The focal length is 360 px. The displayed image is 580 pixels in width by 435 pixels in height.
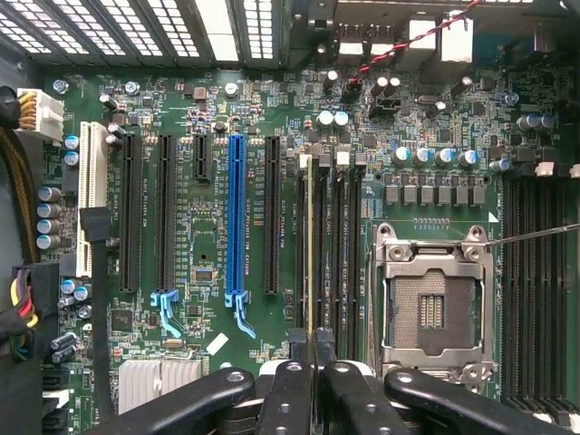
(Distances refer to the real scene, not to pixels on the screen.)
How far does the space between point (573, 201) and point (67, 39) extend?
0.30 meters

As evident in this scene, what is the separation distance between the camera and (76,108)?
20.9 cm

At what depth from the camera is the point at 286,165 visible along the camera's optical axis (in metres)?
0.21

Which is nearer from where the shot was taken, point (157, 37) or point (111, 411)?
point (157, 37)

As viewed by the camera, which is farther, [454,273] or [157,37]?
[454,273]

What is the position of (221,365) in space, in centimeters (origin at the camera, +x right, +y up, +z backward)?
(-3.9, -8.4, -20.8)

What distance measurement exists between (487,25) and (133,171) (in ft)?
0.70

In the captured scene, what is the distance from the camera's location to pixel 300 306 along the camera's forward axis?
209 millimetres

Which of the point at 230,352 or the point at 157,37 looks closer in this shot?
the point at 157,37

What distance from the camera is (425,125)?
0.22 meters

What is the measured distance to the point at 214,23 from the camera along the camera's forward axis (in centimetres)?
16.7

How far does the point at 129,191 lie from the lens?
203 mm

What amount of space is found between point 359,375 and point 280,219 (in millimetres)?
118

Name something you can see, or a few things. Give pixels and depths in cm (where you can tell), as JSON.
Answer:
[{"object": "ram", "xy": [309, 244]}, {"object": "empty processor socket", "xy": [433, 308], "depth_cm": 21.1}]

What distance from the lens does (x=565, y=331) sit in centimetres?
21.3

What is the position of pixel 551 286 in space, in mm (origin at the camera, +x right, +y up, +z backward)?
(160, -39, -215)

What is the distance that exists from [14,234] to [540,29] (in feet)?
1.02

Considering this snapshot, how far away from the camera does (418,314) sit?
21.0cm
